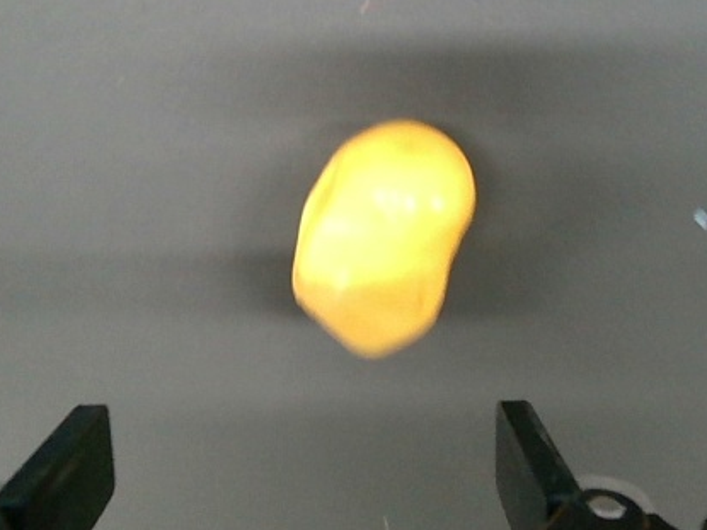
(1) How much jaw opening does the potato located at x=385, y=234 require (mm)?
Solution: 59 mm.
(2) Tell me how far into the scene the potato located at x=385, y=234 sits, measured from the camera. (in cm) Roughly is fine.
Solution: 23 cm.
